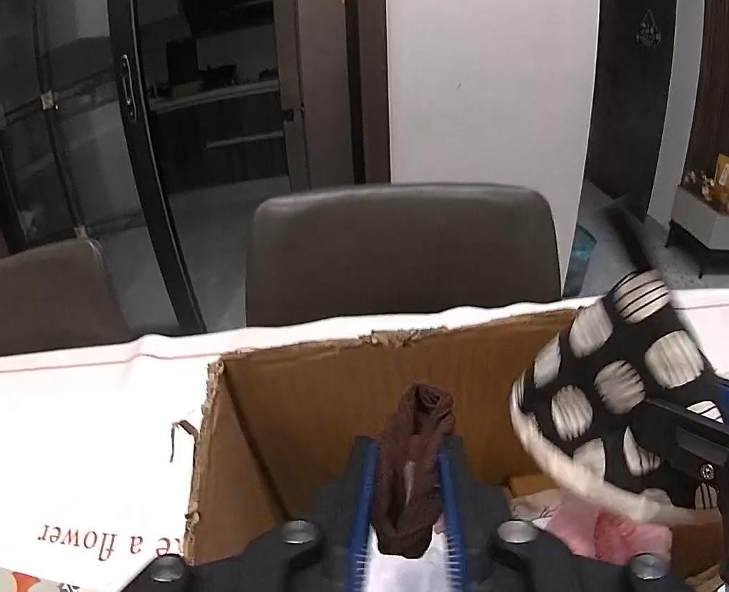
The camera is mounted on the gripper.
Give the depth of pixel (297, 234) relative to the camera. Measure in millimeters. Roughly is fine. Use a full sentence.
The distance between the lens and pixel (297, 234) is 500 mm.

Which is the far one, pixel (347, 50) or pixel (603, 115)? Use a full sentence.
Out of pixel (347, 50) and pixel (603, 115), the one further from the camera is pixel (603, 115).

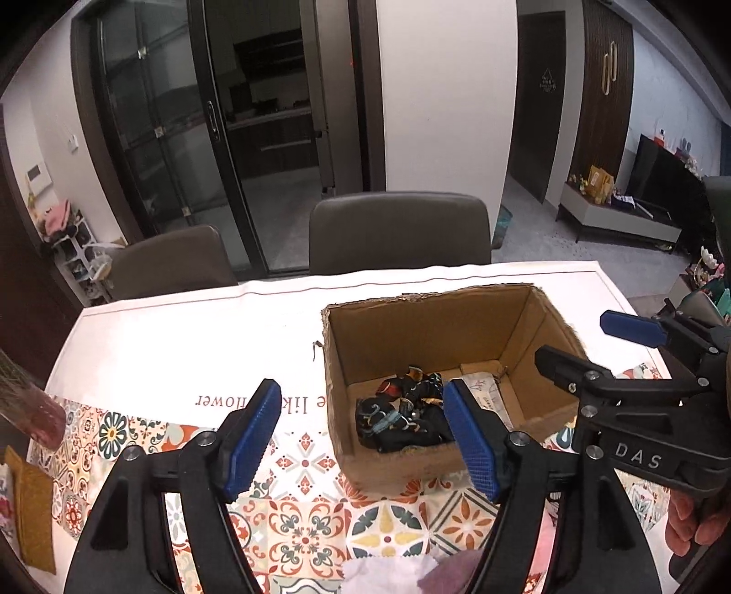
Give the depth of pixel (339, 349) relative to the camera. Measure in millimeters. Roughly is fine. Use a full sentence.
The distance between the lens and pixel (339, 349) is 308 mm.

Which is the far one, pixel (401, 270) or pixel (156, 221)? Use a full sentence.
Out of pixel (401, 270) and pixel (156, 221), the one further from the camera is pixel (156, 221).

